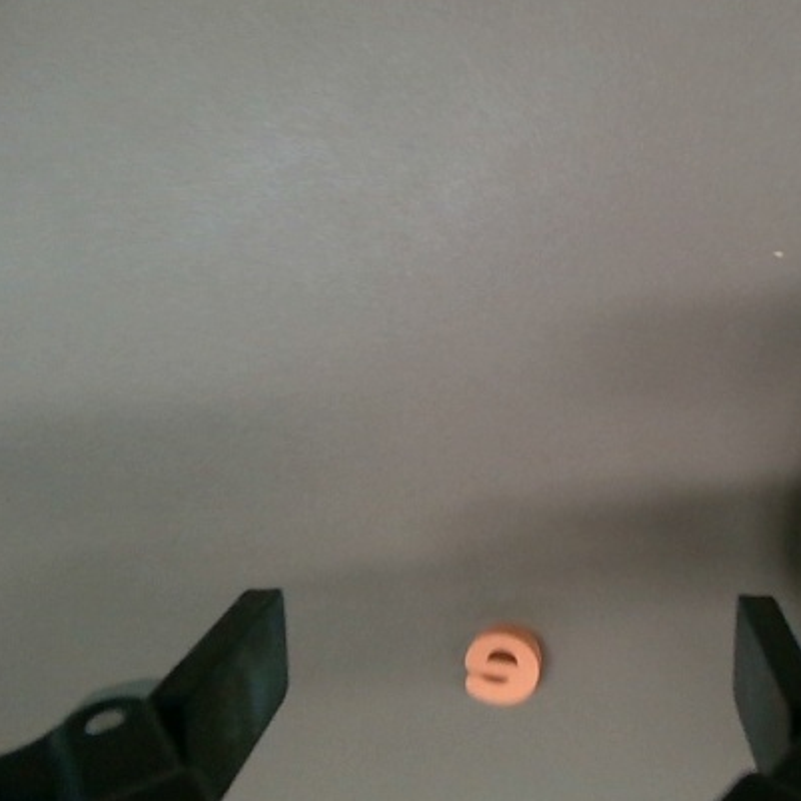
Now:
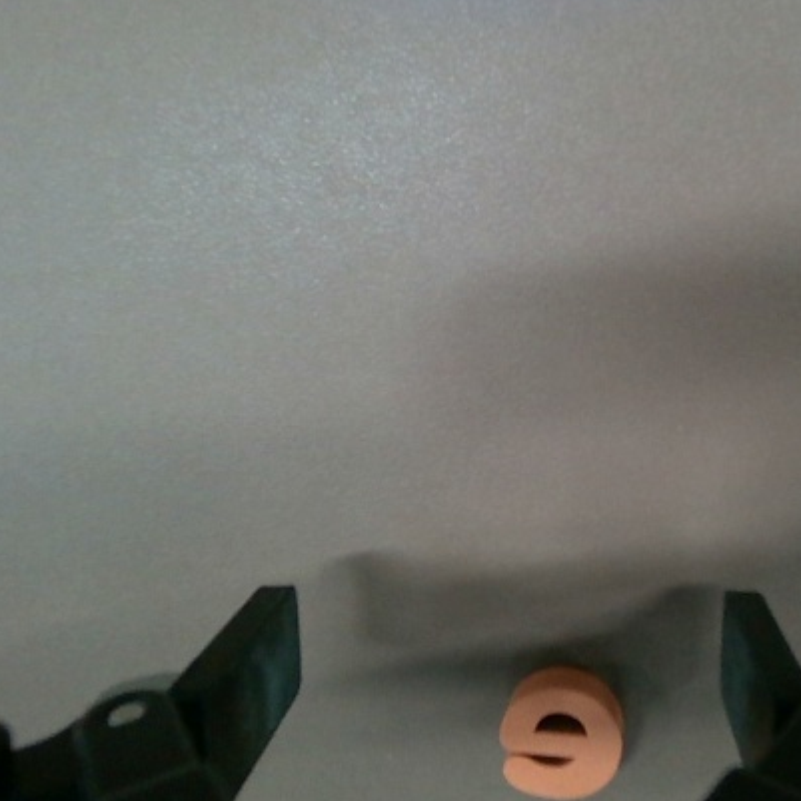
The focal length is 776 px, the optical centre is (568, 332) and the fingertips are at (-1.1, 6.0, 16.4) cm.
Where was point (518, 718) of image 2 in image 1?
[476, 652]
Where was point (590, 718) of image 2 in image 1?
[520, 653]
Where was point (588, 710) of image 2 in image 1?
[519, 648]
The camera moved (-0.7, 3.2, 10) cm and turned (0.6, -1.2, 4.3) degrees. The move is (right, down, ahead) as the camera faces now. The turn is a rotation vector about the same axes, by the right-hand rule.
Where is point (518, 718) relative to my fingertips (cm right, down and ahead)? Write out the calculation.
Match in image 1: (476, 652)
Lens distortion: small
With the camera's turn undone = (476, 652) rotated by (-0.6, 1.2, -4.3) degrees = (517, 666)
Parallax in y = 666 - 718 = -52 px
Pixels from centre = 666 - 332 = 334 px
Depth = (focal length * move down - pixels from centre * move ahead) / parallax = (776 * 3.2 - 334 * 10) / (-52) = (2483.2 - 3340) / (-52) = -856.8 / (-52) = 16.5 cm
Right of the camera = (x - centre x) * depth / focal length = (518 - 568) * 16.5 / 776 = -1.1 cm
Down from the camera = (y - centre y) * depth / focal length = (718 - 332) * 16.5 / 776 = 8.2 cm
From the fingertips = (right, down, depth) - fingertips = (-1.1, 8.2, 16.5) - (-1.1, 6.0, 16.4) = (0.0, 2.2, 0.1) cm
Between the fingers? no
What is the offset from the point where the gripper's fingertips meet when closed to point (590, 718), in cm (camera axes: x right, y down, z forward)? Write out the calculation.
Match in image 1: (520, 653)
Lens distortion: small
With the camera's turn undone = (520, 653) rotated by (-0.6, 1.2, -4.3) degrees = (561, 664)
Parallax in y = 664 - 718 = -54 px
Pixels from centre = 664 - 332 = 332 px
Depth = (focal length * move down - pixels from centre * move ahead) / parallax = (776 * 3.2 - 332 * 10) / (-54) = (2483.2 - 3320) / (-54) = -836.8 / (-54) = 15.5 cm
Right of the camera = (x - centre x) * depth / focal length = (590 - 568) * 15.5 / 776 = 0.4 cm
Down from the camera = (y - centre y) * depth / focal length = (718 - 332) * 15.5 / 776 = 7.7 cm
From the fingertips = (right, down, depth) - fingertips = (0.4, 7.7, 15.5) - (-1.1, 6.0, 16.4) = (1.5, 1.7, -0.9) cm
Between the fingers? maybe
